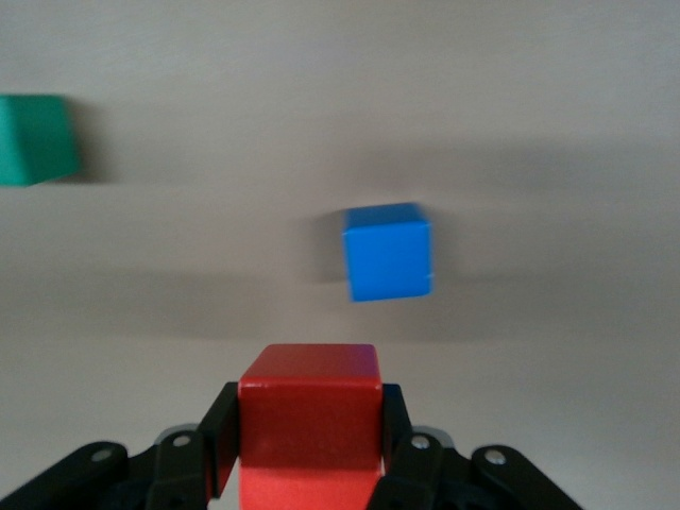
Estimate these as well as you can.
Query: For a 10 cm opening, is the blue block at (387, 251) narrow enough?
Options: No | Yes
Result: Yes
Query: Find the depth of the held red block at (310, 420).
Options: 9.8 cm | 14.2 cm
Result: 14.2 cm
